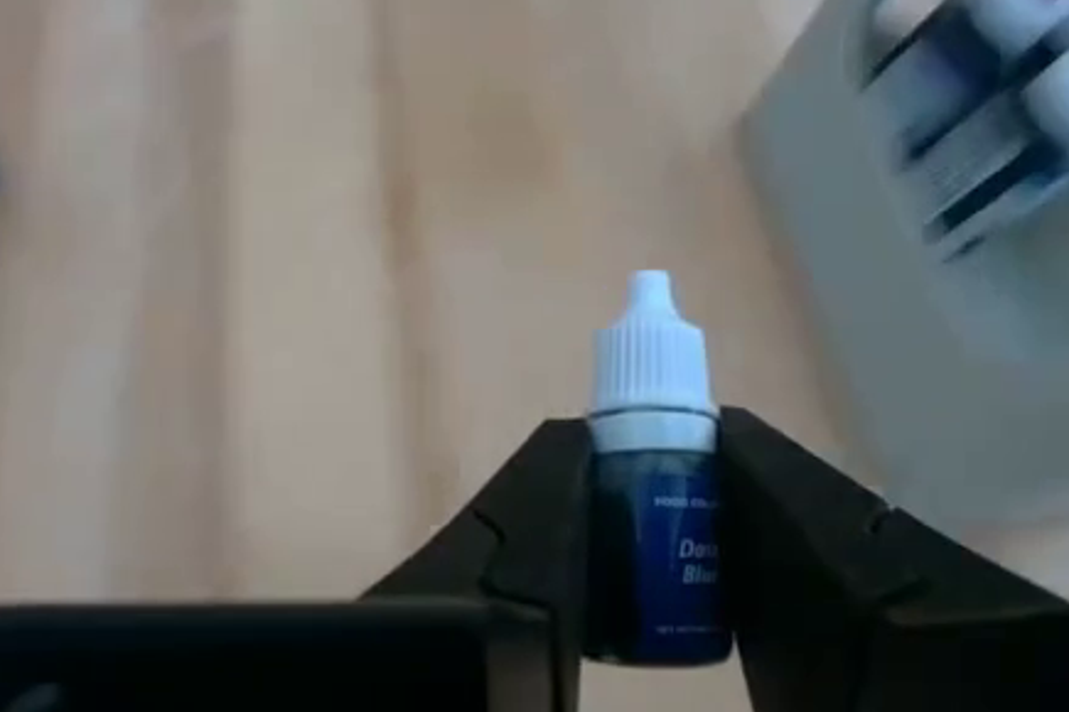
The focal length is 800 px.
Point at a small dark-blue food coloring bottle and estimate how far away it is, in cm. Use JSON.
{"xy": [657, 605], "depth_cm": 8.3}
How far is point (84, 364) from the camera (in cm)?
16.8
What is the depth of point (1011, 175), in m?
0.254
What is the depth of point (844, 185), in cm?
26.4
